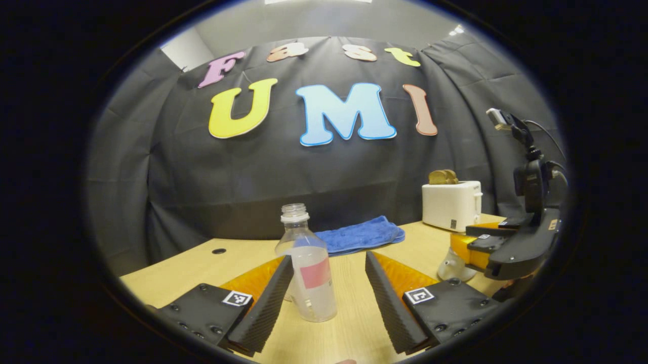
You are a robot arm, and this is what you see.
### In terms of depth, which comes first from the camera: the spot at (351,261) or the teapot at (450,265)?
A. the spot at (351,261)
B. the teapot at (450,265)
B.

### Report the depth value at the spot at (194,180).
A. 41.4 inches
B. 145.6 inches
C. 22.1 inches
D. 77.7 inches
C.

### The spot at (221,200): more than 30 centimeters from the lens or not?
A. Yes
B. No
A.

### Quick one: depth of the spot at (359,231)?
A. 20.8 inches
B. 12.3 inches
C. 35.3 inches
A.

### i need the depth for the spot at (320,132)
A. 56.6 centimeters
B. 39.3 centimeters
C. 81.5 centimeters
A.

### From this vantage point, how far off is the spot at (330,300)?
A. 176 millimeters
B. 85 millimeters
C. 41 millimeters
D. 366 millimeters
A.

